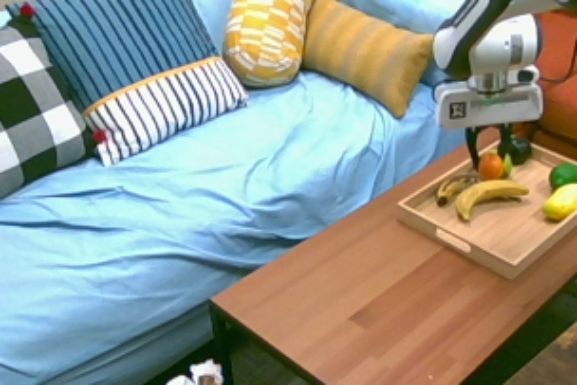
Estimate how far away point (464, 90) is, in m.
1.366
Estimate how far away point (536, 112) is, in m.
1.401
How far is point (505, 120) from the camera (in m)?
1.403
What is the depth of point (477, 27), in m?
1.123
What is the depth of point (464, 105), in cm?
138.2
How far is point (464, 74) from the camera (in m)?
1.225
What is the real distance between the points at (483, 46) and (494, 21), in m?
0.102
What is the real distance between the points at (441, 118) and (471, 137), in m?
0.075
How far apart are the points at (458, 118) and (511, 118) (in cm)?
10.1
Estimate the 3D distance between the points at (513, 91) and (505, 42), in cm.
18.1
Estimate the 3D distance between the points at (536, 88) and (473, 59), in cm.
21.8
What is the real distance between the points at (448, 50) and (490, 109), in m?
0.220
